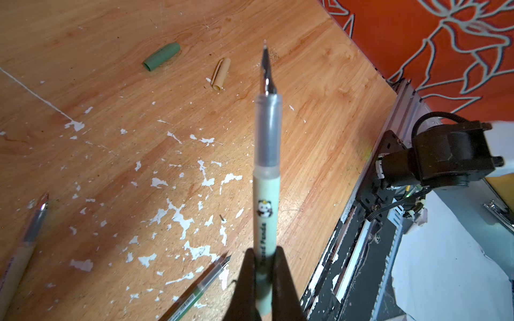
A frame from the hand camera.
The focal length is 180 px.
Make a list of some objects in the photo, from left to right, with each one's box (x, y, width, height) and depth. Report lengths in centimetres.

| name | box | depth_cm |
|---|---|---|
| green pen cap | [143, 42, 37, 29] | 25.8 |
| green pen | [167, 256, 64, 65] | 20.3 |
| tan pen cap | [212, 58, 19, 33] | 28.4 |
| white paper sheet | [392, 192, 122, 129] | 36.2 |

